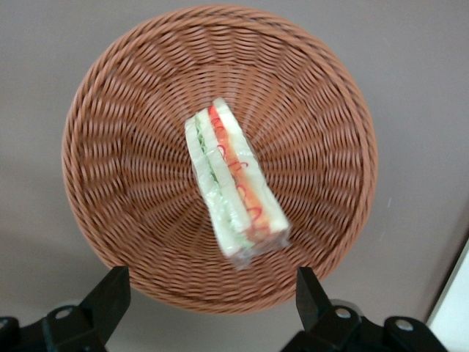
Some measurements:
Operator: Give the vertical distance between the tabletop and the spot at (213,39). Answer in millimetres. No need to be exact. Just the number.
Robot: 38
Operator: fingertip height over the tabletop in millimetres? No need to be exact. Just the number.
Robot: 166
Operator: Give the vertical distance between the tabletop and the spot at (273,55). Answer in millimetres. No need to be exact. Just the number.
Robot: 34
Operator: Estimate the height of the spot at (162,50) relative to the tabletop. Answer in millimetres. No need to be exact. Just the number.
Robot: 39
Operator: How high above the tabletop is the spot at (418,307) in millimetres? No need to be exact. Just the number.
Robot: 0
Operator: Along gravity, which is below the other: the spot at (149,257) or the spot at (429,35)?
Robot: spot at (429,35)
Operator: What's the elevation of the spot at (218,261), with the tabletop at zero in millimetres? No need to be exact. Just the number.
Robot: 16
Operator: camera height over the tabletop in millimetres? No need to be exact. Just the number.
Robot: 310
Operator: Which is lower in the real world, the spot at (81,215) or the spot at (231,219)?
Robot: spot at (81,215)
